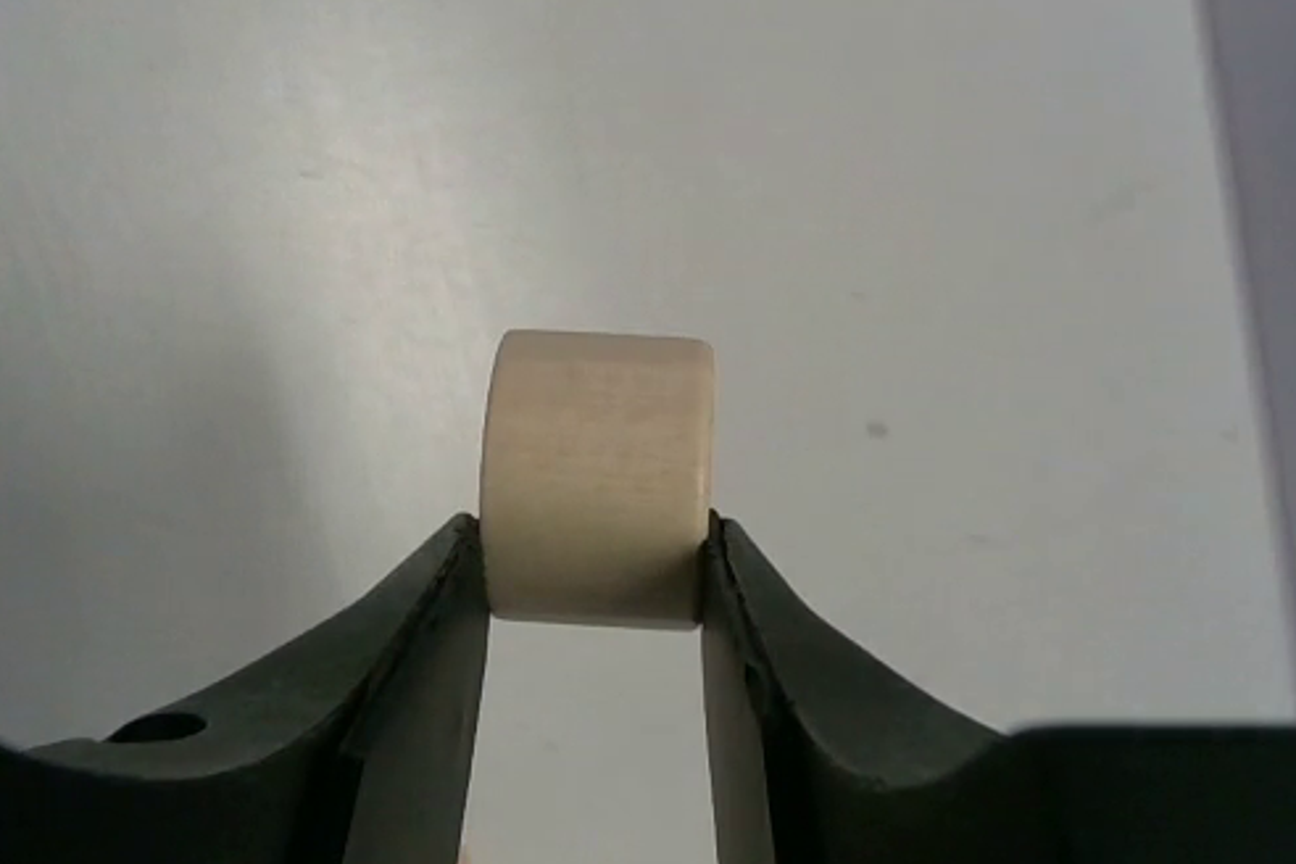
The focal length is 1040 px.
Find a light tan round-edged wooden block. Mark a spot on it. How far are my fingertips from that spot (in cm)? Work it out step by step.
Where the fingertips would meet: pixel (597, 539), depth: about 14.9 cm
Light tan round-edged wooden block: pixel (596, 435), depth: about 13.9 cm
Forward = object depth - fingertip depth = 13.9 - 14.9 = -1.0 cm
Right of the fingertips: about 0.0 cm
Down from the fingertips: about -1.5 cm
Straight-line distance = sqrt(forward^2 + right^2 + down^2) = sqrt((-1.0)^2 + 0.0^2 + (-1.5)^2) = 1.8 cm
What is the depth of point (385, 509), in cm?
35.8
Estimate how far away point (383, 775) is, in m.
0.087
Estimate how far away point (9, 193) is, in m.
0.307
